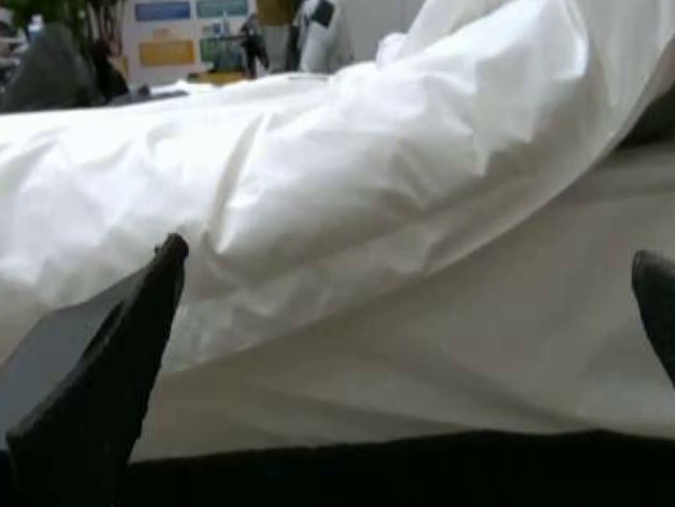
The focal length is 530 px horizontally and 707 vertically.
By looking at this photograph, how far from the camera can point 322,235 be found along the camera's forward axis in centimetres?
41.2

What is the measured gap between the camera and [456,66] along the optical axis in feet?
1.476

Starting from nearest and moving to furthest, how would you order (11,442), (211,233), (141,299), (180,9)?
(11,442), (141,299), (211,233), (180,9)

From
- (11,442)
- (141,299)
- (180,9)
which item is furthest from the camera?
(180,9)

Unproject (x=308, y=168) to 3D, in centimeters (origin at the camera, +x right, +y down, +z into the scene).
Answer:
(-2.1, -4.9, 42.2)

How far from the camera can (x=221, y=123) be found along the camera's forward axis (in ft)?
1.629

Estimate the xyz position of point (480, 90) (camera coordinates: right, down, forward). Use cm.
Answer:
(11.9, -10.0, 42.9)

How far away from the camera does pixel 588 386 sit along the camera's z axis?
460 mm

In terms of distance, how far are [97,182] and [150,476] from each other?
0.740 ft

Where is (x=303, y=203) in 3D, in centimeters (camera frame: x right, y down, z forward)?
(-2.5, -2.8, 41.2)

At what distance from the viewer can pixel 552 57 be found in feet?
1.401

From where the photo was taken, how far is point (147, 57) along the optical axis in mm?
5462

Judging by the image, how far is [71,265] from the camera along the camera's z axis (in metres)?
0.415

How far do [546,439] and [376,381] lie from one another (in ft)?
0.576

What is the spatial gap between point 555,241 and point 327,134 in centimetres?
20.8

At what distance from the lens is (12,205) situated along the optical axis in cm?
44.1

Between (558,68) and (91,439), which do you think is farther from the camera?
(558,68)

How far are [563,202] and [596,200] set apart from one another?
0.106ft

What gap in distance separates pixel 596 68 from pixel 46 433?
45.0 cm

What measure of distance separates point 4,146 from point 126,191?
0.137 m

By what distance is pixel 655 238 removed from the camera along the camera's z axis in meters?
0.445

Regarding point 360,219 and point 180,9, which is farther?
point 180,9
